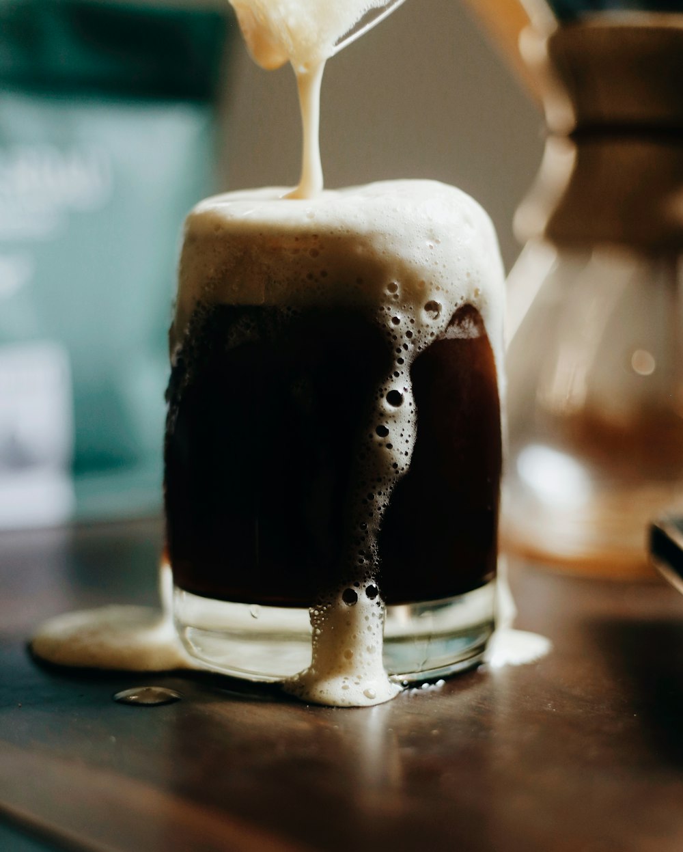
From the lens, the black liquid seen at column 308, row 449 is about 0.372 m away.
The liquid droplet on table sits 0.379 m from the camera.
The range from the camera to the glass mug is 0.372 m.
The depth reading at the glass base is 0.379 m.
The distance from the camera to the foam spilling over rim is 0.377 m.
